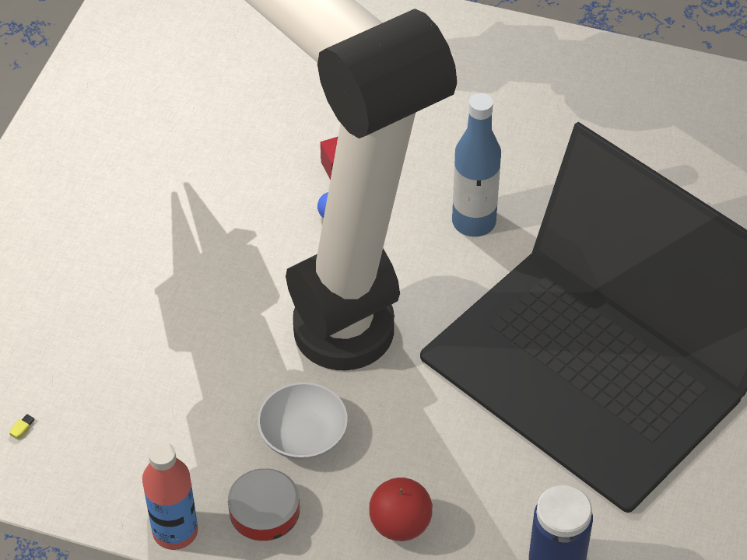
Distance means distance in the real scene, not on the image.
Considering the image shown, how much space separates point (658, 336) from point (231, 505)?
0.595m

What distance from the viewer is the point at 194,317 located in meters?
2.413

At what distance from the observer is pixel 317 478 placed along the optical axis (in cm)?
226.0

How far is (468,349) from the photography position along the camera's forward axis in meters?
2.365

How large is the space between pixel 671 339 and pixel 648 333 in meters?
0.035

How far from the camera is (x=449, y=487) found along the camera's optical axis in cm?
225.1

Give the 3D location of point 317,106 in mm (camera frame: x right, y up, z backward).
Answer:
(-81, 247, -2646)

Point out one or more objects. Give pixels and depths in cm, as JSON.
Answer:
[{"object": "plug", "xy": [21, 426], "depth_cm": 229.8}, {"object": "jar", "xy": [561, 525], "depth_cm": 207.8}]

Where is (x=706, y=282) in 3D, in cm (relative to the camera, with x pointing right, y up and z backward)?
(41.1, -0.3, -228.9)

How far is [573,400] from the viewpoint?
231.6 cm

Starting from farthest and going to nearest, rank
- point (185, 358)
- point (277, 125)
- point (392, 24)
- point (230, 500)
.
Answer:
1. point (277, 125)
2. point (185, 358)
3. point (230, 500)
4. point (392, 24)

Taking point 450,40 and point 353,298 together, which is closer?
point 353,298

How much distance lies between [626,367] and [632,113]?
1.489ft

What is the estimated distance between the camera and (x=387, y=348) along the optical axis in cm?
237.1

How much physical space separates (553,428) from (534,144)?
0.487 m

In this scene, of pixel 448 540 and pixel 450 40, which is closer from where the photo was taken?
pixel 448 540

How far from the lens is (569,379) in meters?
2.334

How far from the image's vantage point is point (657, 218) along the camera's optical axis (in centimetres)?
230.3
